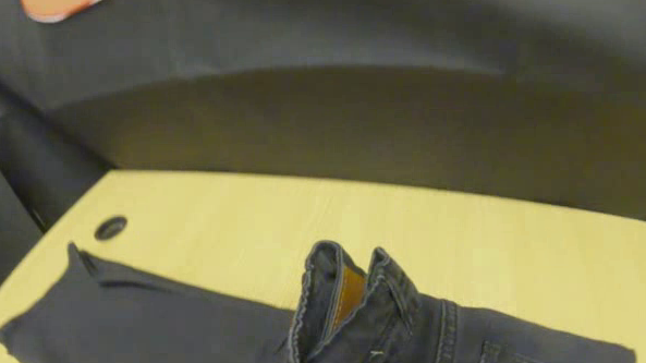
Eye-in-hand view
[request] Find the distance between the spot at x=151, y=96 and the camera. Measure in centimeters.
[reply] Roughly 38.4 cm from the viewpoint.
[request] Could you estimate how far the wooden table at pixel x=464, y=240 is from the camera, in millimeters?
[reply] Depth: 332 mm.
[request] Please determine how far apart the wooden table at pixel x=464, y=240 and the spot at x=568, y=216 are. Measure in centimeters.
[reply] About 15.9 cm, straight-line.
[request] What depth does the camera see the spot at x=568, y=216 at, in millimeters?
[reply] The camera is 350 mm from the spot at x=568, y=216.
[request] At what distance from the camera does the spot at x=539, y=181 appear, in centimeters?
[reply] Somewhere near 34.3 cm.
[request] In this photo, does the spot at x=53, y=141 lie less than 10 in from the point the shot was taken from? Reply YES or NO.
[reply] NO.
